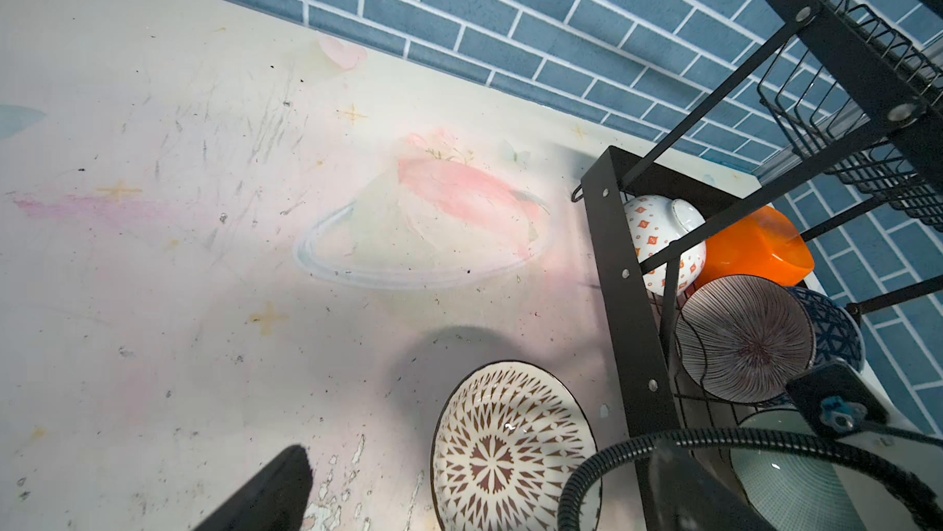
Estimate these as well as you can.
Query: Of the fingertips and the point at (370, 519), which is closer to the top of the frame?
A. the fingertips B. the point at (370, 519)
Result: A
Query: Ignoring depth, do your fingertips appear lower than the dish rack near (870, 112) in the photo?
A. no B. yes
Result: B
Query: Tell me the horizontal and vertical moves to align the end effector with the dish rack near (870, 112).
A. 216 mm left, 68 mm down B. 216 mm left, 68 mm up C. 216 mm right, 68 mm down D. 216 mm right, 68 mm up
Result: D
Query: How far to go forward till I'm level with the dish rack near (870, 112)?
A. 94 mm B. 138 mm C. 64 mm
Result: B
